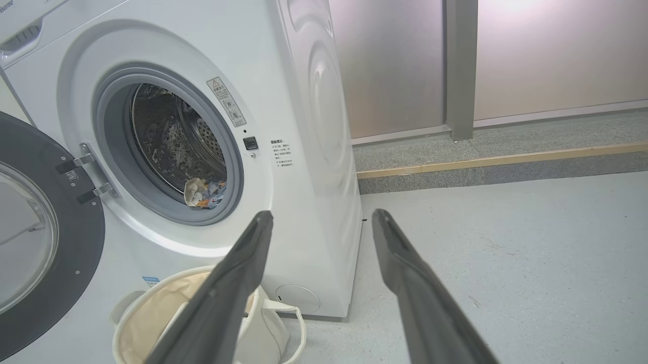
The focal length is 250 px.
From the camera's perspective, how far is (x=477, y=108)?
1207 millimetres

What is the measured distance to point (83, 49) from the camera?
16.53 inches

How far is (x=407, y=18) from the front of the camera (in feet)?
3.57

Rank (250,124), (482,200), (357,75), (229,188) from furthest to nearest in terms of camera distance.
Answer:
1. (357,75)
2. (482,200)
3. (229,188)
4. (250,124)

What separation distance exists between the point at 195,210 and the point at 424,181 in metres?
0.89

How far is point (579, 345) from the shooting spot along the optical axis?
1.499 feet

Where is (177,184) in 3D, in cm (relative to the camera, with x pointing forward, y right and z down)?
(66.0, -38.6, 1.0)

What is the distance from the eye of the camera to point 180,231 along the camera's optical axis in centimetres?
60.7

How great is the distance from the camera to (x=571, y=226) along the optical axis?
726mm

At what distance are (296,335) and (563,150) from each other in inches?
44.63

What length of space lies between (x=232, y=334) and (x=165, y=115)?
747 millimetres

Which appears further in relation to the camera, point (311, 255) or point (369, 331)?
point (369, 331)

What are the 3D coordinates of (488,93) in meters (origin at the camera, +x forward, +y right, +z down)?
(1.168, 0.793, -0.417)

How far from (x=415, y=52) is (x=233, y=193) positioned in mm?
1082

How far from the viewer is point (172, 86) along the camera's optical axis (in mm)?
422

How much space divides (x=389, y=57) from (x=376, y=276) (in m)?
0.99

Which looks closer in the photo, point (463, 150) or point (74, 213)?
point (74, 213)

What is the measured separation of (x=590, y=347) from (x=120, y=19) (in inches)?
40.47

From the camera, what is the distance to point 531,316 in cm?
53.2

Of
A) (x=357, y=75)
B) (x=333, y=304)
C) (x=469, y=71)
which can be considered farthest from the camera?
(x=357, y=75)

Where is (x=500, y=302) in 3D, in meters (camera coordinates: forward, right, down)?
(0.579, 0.426, 0.291)

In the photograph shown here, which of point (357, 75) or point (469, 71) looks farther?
point (357, 75)

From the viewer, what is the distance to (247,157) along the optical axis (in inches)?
18.29
